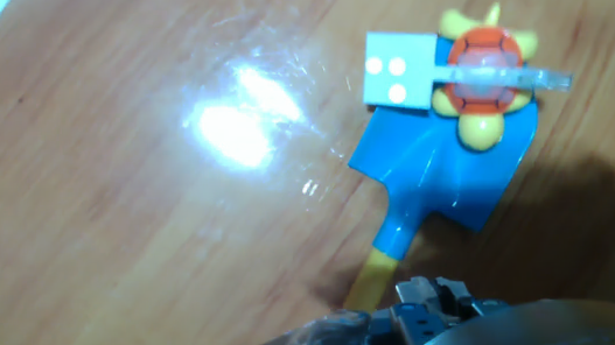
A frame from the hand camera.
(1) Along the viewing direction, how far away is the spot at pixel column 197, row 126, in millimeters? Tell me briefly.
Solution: In camera coordinates, the spot at pixel column 197, row 126 has a depth of 350 mm.
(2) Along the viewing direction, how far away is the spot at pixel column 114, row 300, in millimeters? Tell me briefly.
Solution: In camera coordinates, the spot at pixel column 114, row 300 has a depth of 358 mm.
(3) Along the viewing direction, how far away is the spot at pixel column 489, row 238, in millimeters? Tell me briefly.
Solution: In camera coordinates, the spot at pixel column 489, row 238 has a depth of 347 mm.
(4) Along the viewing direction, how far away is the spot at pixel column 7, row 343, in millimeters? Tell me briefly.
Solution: In camera coordinates, the spot at pixel column 7, row 343 has a depth of 361 mm.
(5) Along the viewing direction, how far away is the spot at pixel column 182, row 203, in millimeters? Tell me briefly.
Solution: In camera coordinates, the spot at pixel column 182, row 203 has a depth of 353 mm.
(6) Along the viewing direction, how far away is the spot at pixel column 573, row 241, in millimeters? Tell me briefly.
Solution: In camera coordinates, the spot at pixel column 573, row 241 has a depth of 344 mm.
